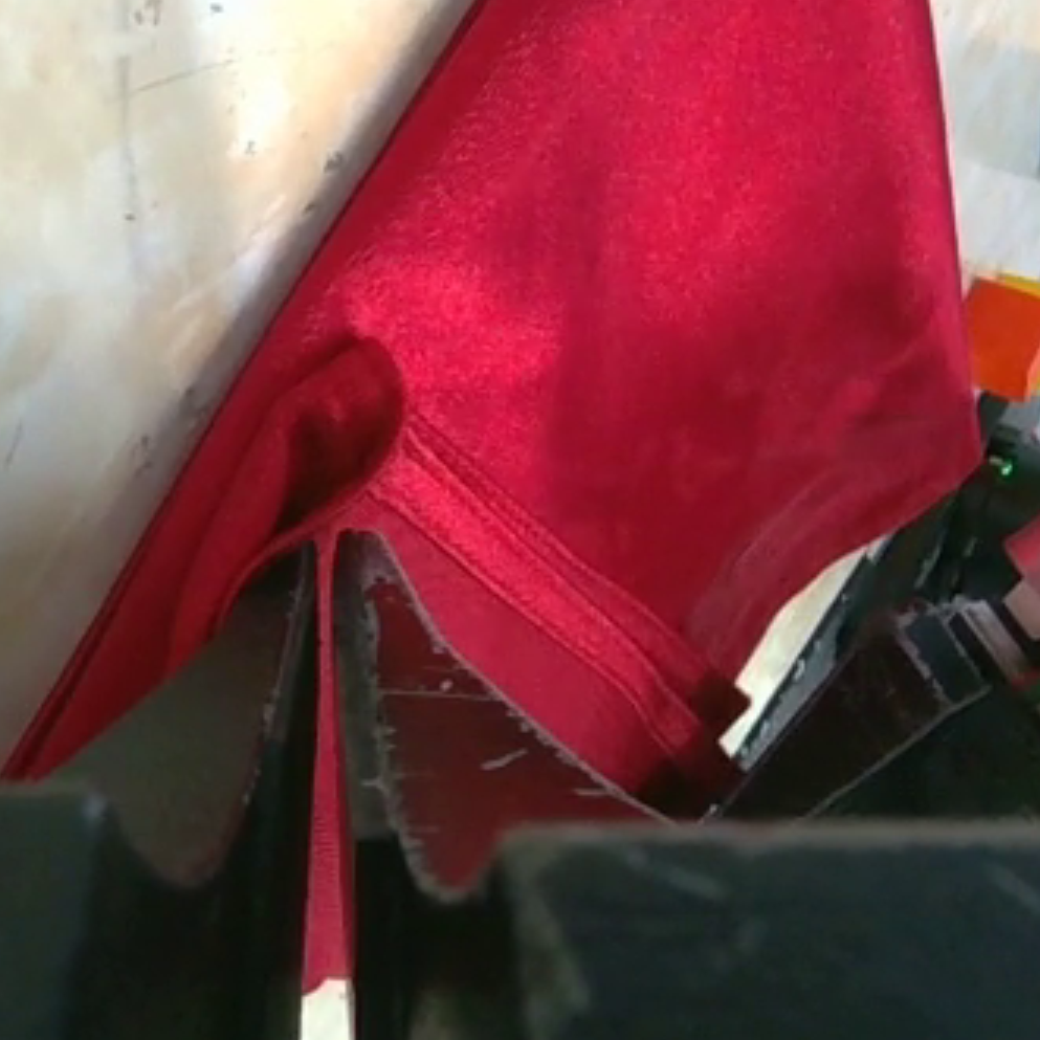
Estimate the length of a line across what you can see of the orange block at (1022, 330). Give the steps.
True span ≈ 3.7 cm
Opposite edges: (1022, 278), (1022, 397)
Span in pixels = 397 - 278 = 119 px
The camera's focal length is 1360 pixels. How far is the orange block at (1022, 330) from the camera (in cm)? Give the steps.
Depth = focal length * true span / span in pixels = 1360 * 3.7 / 119 = 42.3 cm
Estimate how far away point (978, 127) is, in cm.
35.2
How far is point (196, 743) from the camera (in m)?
0.087
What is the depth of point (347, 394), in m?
0.146
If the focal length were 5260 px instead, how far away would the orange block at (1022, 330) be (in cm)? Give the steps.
Depth = focal length * true span / span in pixels = 5260 * 3.7 / 119 = 163.5 cm
